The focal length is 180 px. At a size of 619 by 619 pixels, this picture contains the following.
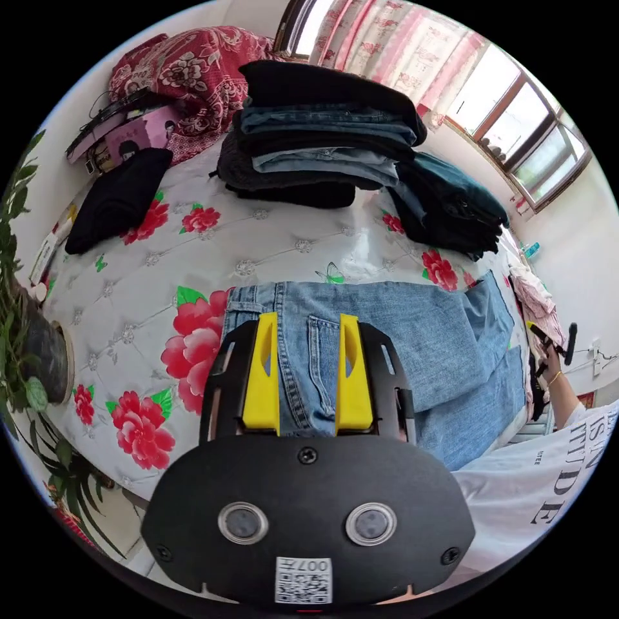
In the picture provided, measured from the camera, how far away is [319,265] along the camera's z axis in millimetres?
378

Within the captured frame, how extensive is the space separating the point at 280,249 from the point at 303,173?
17.8 cm

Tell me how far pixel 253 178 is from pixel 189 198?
215mm

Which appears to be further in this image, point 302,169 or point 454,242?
point 454,242

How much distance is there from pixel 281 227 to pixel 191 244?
0.208 m

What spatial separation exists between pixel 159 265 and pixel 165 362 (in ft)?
0.664

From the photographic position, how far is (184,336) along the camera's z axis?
0.889 feet

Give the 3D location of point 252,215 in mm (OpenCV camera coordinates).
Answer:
(-144, -235, 384)

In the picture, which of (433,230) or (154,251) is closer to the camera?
(154,251)

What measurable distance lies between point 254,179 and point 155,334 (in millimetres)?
366

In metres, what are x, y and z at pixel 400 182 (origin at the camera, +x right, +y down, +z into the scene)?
(0.321, -0.485, 0.516)

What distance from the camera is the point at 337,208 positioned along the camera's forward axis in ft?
1.504

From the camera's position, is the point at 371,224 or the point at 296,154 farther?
the point at 371,224

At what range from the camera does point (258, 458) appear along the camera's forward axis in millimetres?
45

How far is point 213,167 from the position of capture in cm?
42.3

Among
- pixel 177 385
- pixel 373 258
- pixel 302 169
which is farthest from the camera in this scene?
pixel 373 258

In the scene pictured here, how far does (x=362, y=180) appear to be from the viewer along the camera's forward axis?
0.360 metres

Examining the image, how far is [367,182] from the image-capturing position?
1.200 ft

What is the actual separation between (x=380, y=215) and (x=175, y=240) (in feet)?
1.864

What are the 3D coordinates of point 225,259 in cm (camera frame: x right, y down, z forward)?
(-17.6, -11.0, 33.3)

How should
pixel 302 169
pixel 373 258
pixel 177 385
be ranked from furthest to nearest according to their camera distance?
pixel 373 258 → pixel 302 169 → pixel 177 385

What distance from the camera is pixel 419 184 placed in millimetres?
439

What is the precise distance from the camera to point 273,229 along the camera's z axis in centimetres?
38.2
